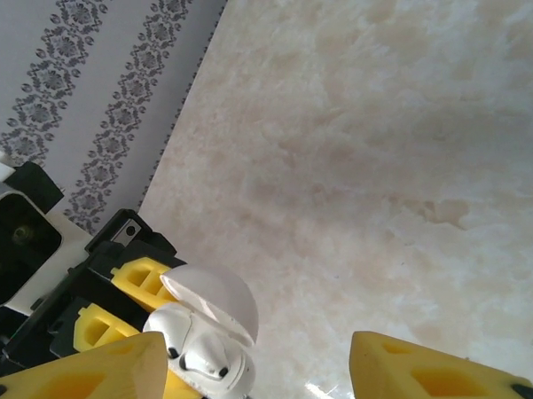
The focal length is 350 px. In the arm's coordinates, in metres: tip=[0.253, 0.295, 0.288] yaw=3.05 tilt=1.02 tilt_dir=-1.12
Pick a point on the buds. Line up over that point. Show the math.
Buds: at (199, 354)
Where the gripper would land: (466, 347)
Offset right in the picture ≈ -0.035 m
Offset up in the picture ≈ -0.002 m
Picture right, in the arm's axes = (cos(yaw), sin(yaw)) = (cos(3.05), sin(3.05)) = (-0.996, 0.091)
Picture up, in the arm's axes = (-sin(yaw), cos(yaw)) = (-0.091, -0.996)
Move = offset right × picture right + offset up × picture up = -0.035 × (-0.996, 0.091) + (-0.002) × (-0.091, -0.996) = (0.035, -0.001) m
New position = tip + move = (0.253, 0.295) + (0.035, -0.001) = (0.288, 0.294) m
Distance to move = √(0.035² + (-0.001)²) = 0.035 m
Lined up already (within 0.02 m)? 0.035 ≥ 0.02, so no
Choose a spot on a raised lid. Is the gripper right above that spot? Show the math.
Raised lid: at (213, 301)
Where the gripper would land: (466, 347)
Offset right in the picture ≈ -0.026 m
Offset up in the picture ≈ 0.015 m
Picture right, in the arm's axes = (cos(yaw), sin(yaw)) = (cos(3.05), sin(3.05)) = (-0.996, 0.091)
Picture up, in the arm's axes = (-sin(yaw), cos(yaw)) = (-0.091, -0.996)
Move = offset right × picture right + offset up × picture up = -0.026 × (-0.996, 0.091) + 0.015 × (-0.091, -0.996) = (0.025, -0.017) m
New position = tip + move = (0.253, 0.295) + (0.025, -0.017) = (0.278, 0.278) m
Distance to move = √(0.025² + (-0.017)²) = 0.030 m
Lined up (within 0.02 m)? 0.030 ≥ 0.02, so no
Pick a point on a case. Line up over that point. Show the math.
Case: at (230, 377)
Where the gripper would land: (466, 347)
Offset right in the picture ≈ -0.027 m
Offset up in the picture ≈ -0.010 m
Picture right, in the arm's axes = (cos(yaw), sin(yaw)) = (cos(3.05), sin(3.05)) = (-0.996, 0.091)
Picture up, in the arm's axes = (-sin(yaw), cos(yaw)) = (-0.091, -0.996)
Move = offset right × picture right + offset up × picture up = -0.027 × (-0.996, 0.091) + (-0.010) × (-0.091, -0.996) = (0.028, 0.008) m
New position = tip + move = (0.253, 0.295) + (0.028, 0.008) = (0.281, 0.303) m
Distance to move = √(0.028² + 0.008²) = 0.029 m
Lined up already (within 0.02 m)? 0.029 ≥ 0.02, so no
